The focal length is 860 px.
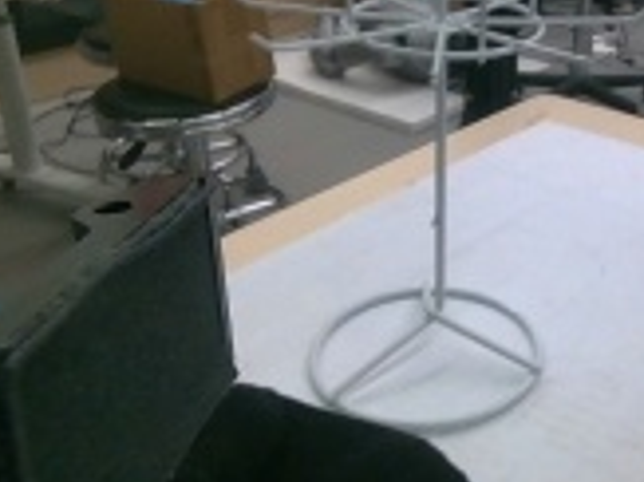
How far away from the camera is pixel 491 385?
49.1cm

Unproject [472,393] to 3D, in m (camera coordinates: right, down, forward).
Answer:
(0.085, 0.086, 0.486)

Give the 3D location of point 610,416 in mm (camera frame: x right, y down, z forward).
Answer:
(156, 97, 454)

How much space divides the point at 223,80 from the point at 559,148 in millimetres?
888

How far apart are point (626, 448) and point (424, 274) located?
8.18 inches

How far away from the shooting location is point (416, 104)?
257.5 centimetres

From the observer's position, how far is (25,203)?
2206 millimetres

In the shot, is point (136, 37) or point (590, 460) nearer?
point (590, 460)

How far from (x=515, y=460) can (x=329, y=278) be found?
0.212 meters

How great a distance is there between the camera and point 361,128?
8.194 feet

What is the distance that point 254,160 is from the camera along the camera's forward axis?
214.2 centimetres

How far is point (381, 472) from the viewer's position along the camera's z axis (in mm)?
329

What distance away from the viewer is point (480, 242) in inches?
24.86

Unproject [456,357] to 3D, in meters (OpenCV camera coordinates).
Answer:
(0.081, 0.070, 0.517)

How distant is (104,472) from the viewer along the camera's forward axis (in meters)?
0.068

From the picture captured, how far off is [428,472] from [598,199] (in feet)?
1.344

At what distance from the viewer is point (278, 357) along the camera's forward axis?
539mm

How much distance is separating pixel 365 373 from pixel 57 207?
1791 millimetres

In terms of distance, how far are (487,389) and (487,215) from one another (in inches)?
8.41
